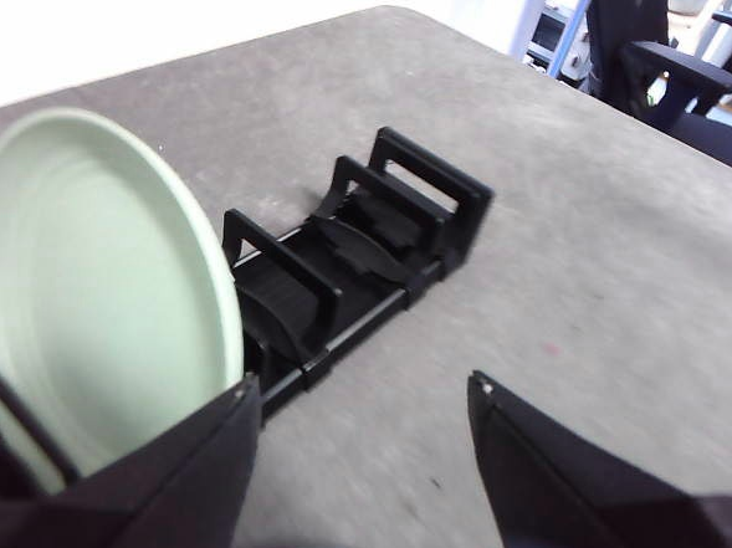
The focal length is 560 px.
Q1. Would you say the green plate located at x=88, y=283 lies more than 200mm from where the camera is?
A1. Yes.

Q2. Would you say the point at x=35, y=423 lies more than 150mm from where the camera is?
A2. Yes.

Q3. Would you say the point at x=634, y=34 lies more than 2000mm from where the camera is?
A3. No.

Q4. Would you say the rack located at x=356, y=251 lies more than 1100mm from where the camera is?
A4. No.

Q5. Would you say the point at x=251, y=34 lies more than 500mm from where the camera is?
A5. Yes.

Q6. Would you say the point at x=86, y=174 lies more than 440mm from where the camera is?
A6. No.

